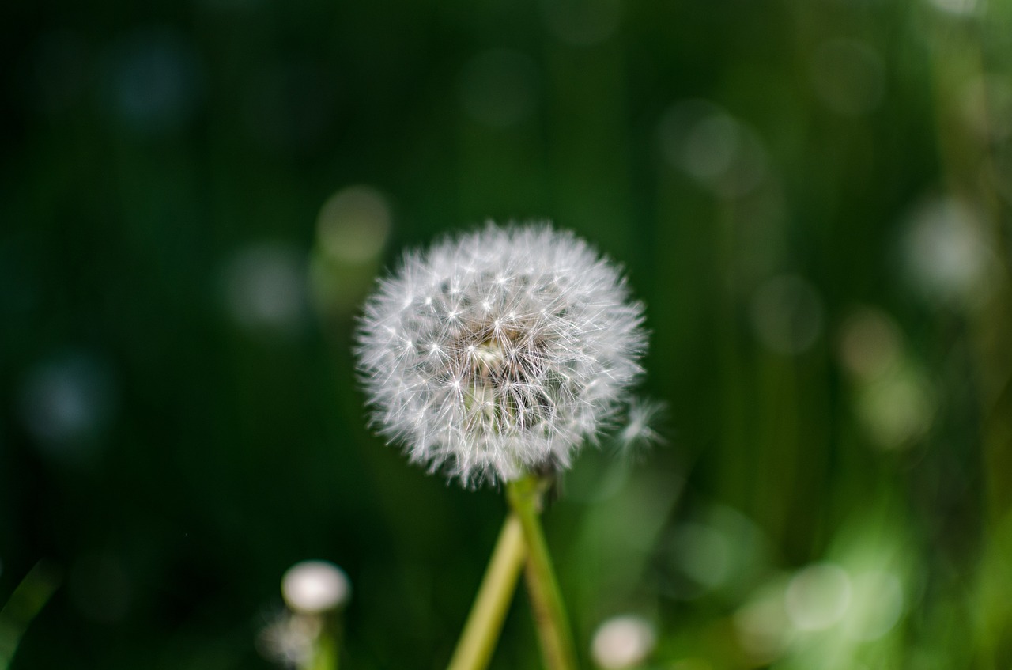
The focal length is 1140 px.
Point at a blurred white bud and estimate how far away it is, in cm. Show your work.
Position in the image: (315, 587)
Endpoints: (281, 586), (350, 587)
Size in the image = √((350 - 281)² + (587 - 586)²) = 69 px
Physical size ≈ 1.2 cm
Distance = focal length · physical size / size in the image = 1140 · 1.2 / 69 = 19.8 cm
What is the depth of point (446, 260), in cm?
21.2
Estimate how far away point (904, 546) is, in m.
0.276
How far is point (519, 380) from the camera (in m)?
0.193
